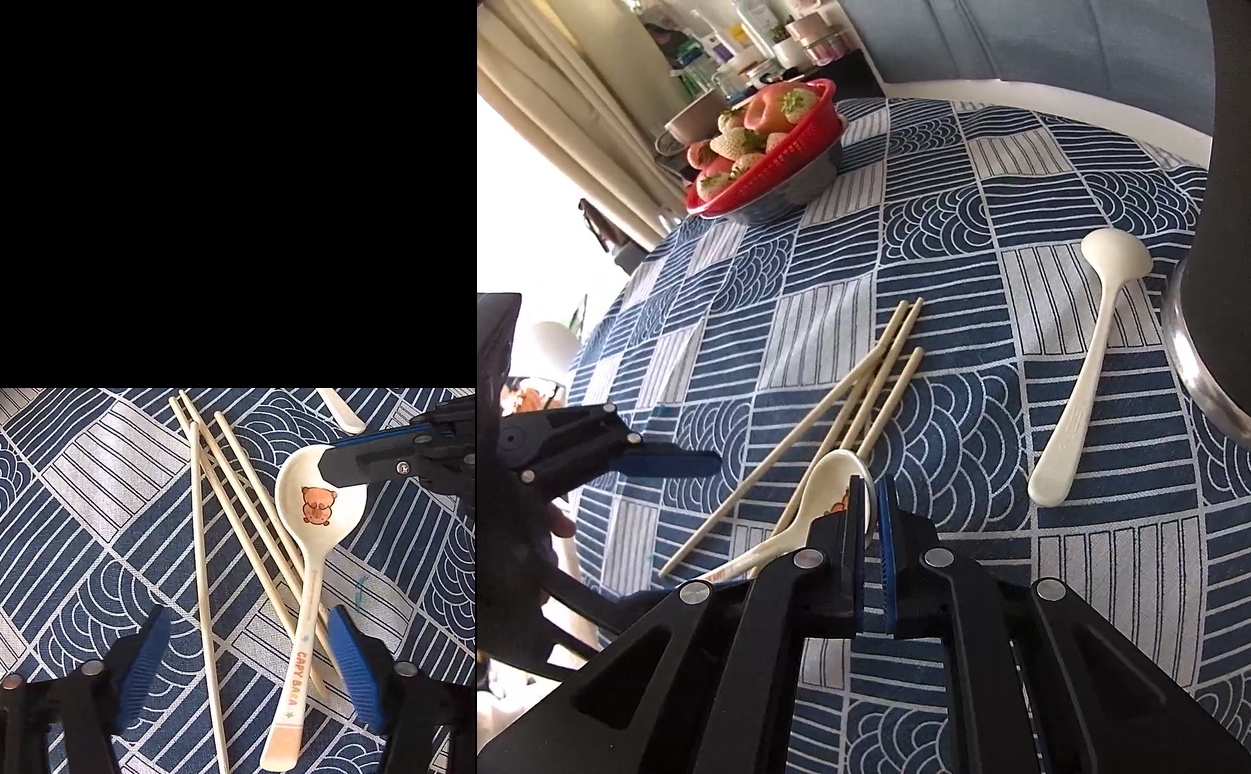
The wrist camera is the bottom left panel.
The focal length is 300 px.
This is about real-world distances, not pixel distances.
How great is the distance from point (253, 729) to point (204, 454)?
137 millimetres

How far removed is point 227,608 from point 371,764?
0.362ft

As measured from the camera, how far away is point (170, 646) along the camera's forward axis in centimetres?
12.6

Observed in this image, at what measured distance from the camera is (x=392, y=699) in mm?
72

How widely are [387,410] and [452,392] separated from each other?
0.104 meters

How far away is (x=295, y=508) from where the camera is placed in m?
0.126

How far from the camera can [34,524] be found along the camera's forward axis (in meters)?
0.133

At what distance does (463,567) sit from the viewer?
140 millimetres

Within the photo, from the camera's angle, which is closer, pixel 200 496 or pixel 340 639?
pixel 340 639

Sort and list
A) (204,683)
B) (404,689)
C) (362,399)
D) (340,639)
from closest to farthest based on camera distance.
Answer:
(404,689) → (340,639) → (204,683) → (362,399)

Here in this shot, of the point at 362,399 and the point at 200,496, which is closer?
the point at 200,496

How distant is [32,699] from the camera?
0.070 meters

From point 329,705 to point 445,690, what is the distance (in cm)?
6.2

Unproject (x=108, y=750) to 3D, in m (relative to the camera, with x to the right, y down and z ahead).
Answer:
(-0.030, 0.040, 0.056)

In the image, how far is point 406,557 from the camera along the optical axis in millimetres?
139

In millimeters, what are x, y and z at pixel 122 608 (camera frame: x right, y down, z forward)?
(-53, 14, 128)

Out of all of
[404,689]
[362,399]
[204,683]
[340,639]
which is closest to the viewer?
[404,689]

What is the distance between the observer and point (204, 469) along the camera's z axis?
5.56 inches

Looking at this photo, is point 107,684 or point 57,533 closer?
point 107,684

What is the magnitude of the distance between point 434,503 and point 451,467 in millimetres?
84

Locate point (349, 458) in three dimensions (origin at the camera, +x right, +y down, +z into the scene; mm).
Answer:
(41, -44, 95)

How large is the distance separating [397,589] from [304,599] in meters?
0.053

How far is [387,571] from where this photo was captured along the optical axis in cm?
13.7
